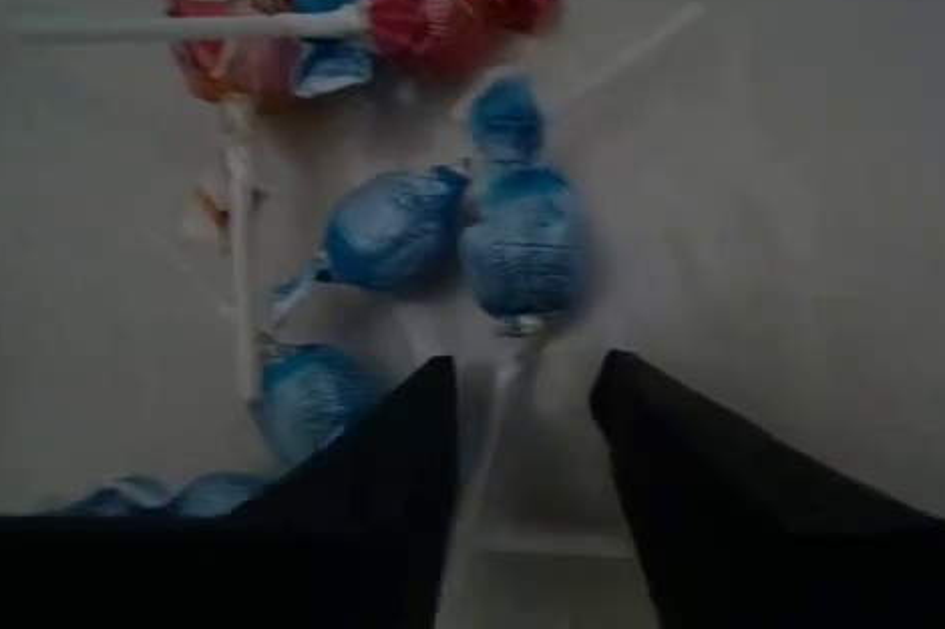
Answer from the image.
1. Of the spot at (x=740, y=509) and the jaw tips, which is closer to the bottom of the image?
the spot at (x=740, y=509)
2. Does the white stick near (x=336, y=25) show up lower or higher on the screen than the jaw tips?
higher
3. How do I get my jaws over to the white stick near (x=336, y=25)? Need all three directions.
left: 35 mm, up: 56 mm and forward: 25 mm
